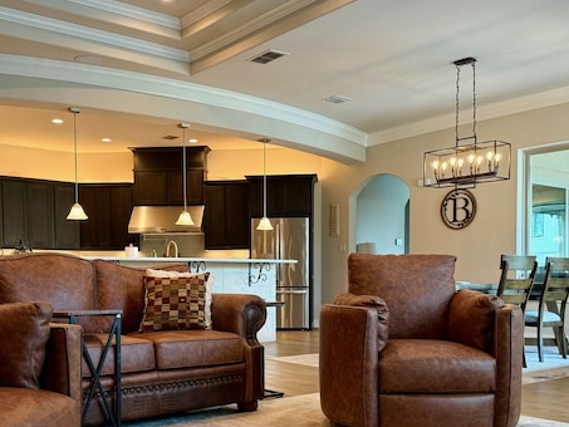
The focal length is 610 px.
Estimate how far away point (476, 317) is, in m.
3.121
